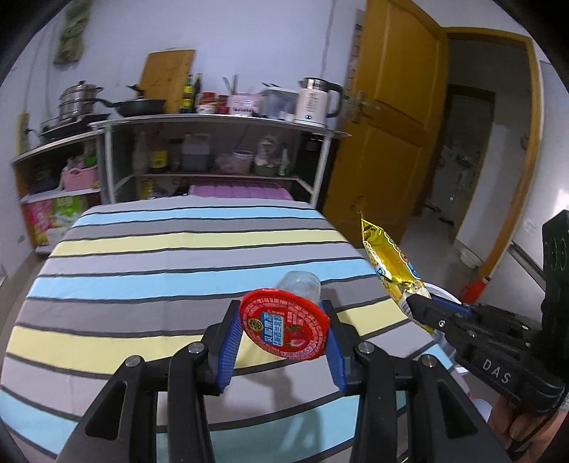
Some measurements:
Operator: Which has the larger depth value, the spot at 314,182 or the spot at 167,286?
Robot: The spot at 314,182 is the farther one.
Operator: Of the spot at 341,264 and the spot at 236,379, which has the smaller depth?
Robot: The spot at 236,379, it seems.
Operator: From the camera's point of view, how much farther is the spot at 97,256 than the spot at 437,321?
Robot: By about 14.0 centimetres.
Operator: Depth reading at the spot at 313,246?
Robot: 39.7 centimetres.
